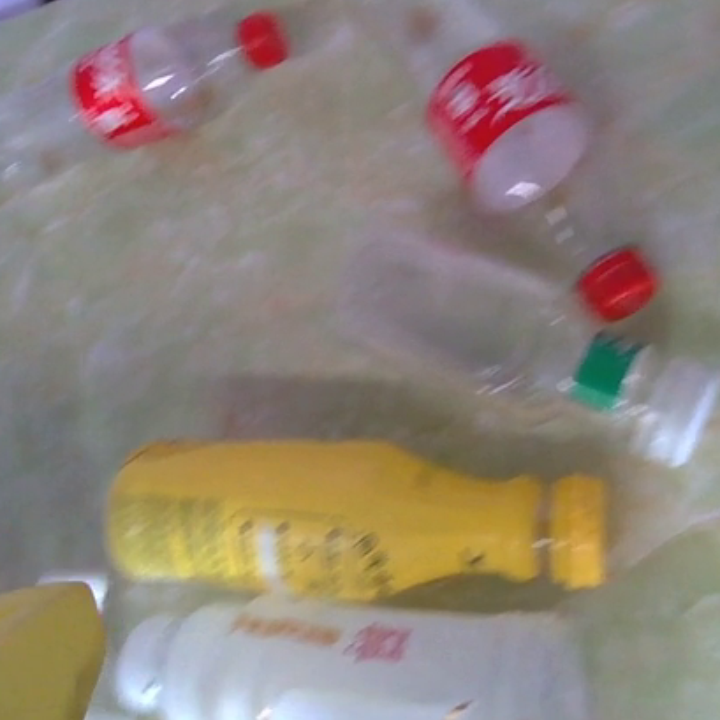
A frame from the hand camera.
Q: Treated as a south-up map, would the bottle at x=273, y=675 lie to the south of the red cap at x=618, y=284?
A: no
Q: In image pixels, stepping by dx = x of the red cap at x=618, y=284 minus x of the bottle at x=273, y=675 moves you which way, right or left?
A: right
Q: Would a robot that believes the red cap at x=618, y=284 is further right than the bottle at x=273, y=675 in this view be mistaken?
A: no
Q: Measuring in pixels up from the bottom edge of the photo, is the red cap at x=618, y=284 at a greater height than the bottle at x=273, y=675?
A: yes
